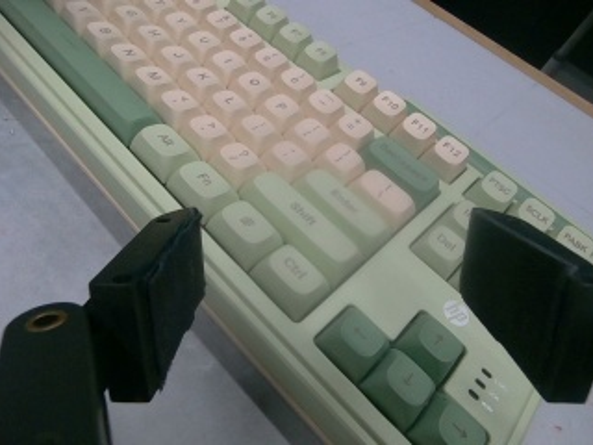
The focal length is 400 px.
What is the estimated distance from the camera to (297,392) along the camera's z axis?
0.124m

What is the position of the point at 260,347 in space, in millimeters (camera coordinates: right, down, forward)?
(-11, 39, 127)

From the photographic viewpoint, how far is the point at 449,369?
13.0cm

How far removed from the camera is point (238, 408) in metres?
0.129

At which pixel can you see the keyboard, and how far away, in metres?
(234, 112), 0.173 metres

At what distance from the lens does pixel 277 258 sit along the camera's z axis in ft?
0.440

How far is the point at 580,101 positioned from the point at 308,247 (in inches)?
16.38

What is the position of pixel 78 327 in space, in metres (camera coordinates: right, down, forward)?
(-0.034, 0.017, 0.064)

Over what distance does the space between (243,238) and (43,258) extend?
0.236ft

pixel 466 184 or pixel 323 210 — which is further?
pixel 466 184

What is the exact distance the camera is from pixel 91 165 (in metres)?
0.160

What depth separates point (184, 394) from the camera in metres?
0.127

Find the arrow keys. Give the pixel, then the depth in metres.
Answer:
(401, 362), 0.122 metres

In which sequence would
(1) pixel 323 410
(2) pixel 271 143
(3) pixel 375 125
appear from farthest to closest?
(3) pixel 375 125, (2) pixel 271 143, (1) pixel 323 410

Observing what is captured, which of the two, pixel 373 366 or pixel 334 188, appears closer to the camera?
pixel 373 366

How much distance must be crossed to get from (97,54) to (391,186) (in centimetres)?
14.1

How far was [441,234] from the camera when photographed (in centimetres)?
15.8

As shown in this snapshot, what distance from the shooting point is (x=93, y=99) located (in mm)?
163

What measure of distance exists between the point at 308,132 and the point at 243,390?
10.7cm
